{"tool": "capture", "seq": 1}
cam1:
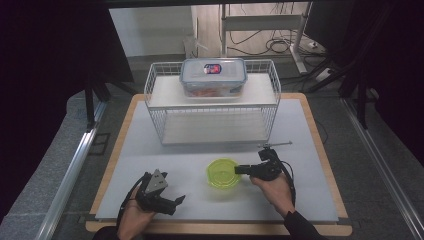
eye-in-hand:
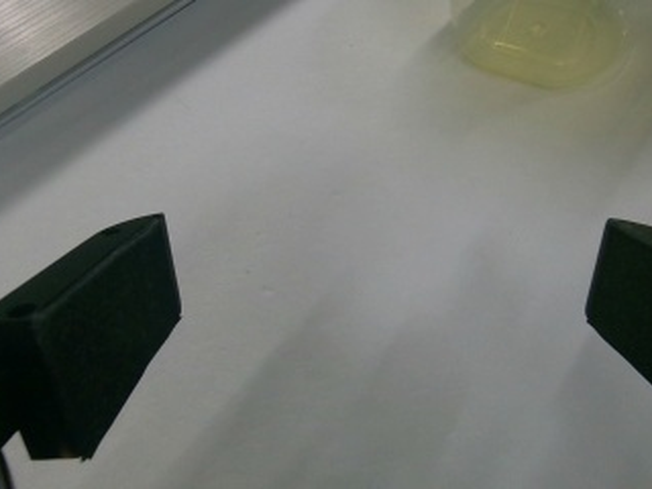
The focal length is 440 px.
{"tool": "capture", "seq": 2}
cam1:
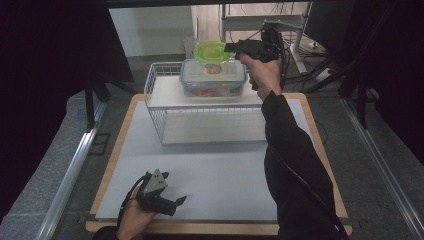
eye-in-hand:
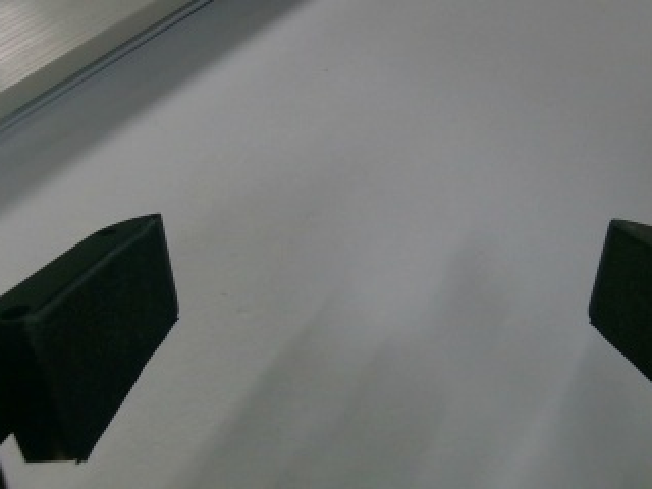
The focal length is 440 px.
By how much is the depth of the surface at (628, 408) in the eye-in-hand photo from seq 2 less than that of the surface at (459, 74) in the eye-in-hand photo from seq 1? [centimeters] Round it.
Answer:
7 centimetres
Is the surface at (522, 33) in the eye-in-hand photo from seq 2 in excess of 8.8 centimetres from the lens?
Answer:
yes
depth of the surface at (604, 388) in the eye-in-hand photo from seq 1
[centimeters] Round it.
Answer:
12 centimetres
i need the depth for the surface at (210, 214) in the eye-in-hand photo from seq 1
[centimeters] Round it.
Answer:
16 centimetres
